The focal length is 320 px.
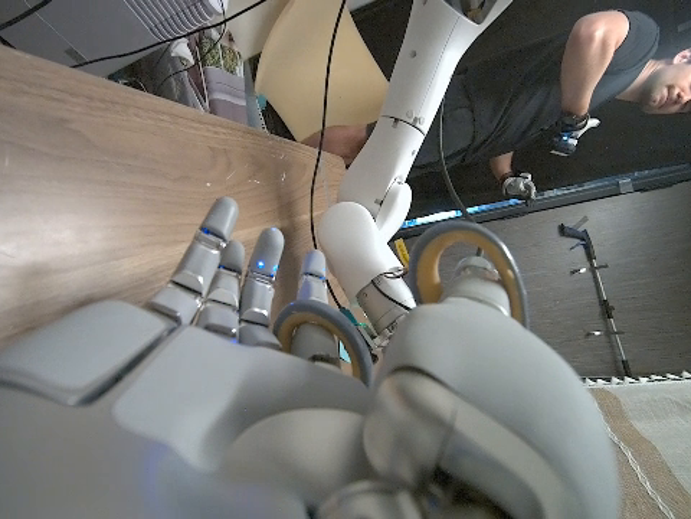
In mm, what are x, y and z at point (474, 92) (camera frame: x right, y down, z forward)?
(469, -565, 1238)

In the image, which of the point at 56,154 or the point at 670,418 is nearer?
the point at 56,154

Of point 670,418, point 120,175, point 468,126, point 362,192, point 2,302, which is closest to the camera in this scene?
point 2,302

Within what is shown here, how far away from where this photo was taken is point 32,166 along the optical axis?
15.3cm

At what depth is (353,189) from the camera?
0.410 m

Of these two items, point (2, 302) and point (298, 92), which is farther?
point (298, 92)

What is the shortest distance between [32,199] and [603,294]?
7.228ft

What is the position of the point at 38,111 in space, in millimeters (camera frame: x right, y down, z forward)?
(-162, -72, 160)

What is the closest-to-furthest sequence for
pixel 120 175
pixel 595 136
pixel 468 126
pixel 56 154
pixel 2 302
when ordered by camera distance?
pixel 2 302, pixel 56 154, pixel 120 175, pixel 468 126, pixel 595 136

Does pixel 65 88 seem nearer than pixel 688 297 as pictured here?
Yes

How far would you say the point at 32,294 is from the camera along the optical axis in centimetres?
14.3

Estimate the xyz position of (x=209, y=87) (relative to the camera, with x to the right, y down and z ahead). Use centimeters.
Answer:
(-58.4, -67.7, 134.8)

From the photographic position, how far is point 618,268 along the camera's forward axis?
175.7 cm

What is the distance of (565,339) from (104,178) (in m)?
2.130

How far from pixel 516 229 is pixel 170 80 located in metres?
1.832

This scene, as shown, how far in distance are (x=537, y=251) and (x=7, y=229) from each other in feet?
6.914

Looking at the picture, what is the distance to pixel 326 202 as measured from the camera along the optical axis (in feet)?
2.100

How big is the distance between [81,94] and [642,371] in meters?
2.316

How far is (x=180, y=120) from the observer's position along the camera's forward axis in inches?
10.50

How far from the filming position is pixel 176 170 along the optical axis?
25.2cm

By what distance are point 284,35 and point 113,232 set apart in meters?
1.631

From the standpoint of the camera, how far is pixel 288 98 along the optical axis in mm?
1636

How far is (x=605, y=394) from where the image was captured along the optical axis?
2.847ft
